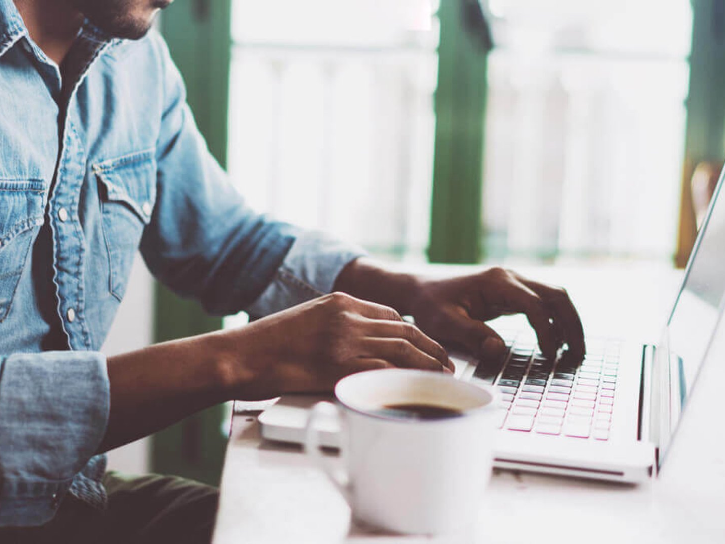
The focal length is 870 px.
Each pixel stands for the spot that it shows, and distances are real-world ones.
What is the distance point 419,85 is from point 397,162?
21cm

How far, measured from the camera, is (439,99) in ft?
6.87

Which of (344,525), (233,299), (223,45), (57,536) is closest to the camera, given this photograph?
(344,525)

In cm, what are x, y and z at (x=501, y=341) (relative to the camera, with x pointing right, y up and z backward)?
(13, -7, -85)

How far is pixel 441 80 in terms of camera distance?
6.84ft

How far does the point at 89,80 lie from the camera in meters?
1.00

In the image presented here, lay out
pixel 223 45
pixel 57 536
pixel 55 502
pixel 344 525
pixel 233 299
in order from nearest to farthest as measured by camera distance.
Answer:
pixel 344 525
pixel 55 502
pixel 57 536
pixel 233 299
pixel 223 45

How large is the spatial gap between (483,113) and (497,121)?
82mm

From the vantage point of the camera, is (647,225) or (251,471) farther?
(647,225)

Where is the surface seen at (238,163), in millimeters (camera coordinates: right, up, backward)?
(-325, 283, -2278)

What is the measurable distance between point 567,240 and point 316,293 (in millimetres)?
1478

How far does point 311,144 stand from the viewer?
2.34 meters

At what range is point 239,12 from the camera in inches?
83.9

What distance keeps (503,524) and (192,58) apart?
5.74 feet

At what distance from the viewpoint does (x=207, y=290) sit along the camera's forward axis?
3.88 ft

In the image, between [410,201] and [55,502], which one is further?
[410,201]

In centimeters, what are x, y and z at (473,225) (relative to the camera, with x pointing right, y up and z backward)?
(27, 11, -216)

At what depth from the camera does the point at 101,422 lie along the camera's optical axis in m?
0.66

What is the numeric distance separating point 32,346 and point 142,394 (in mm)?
304

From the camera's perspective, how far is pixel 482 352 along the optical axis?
0.86m

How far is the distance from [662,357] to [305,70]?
1.68 m

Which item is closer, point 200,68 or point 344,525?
point 344,525

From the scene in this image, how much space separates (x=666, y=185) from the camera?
7.66ft
